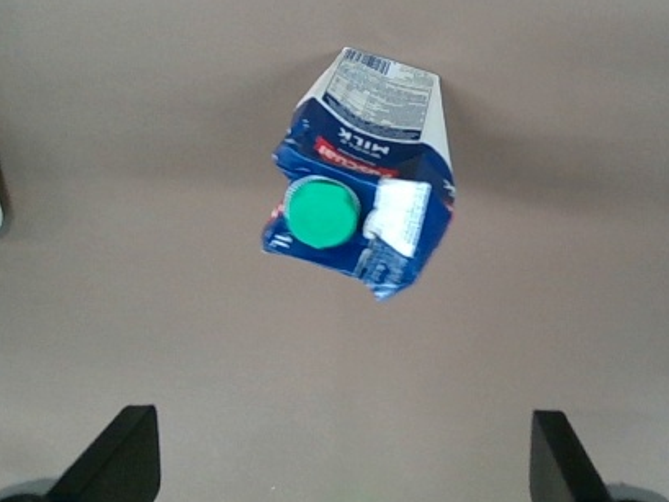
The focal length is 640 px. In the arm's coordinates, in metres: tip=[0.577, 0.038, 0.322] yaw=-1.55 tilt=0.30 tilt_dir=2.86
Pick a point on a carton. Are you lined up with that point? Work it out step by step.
Carton: pixel (365, 193)
Spot straight below the gripper: (392, 215)
Gap right in the picture ≈ -0.013 m
Gap up in the picture ≈ 0.009 m
Picture right, in the arm's axes = (cos(yaw), sin(yaw)) = (cos(-1.55), sin(-1.55)) = (0.021, -1.000)
Picture up, in the arm's axes = (-sin(yaw), cos(yaw)) = (1.000, 0.021)
Move = gap right × picture right + gap up × picture up = -0.013 × (0.021, -1.000) + 0.009 × (1.000, 0.021) = (0.009, 0.013) m
Goal = tip + move = (0.577, 0.038) + (0.009, 0.013) = (0.586, 0.051) m
Length of the move = √(0.009² + 0.013²) = 0.016 m
Lined up (within 0.02 m)? 0.016 < 0.02, so yes
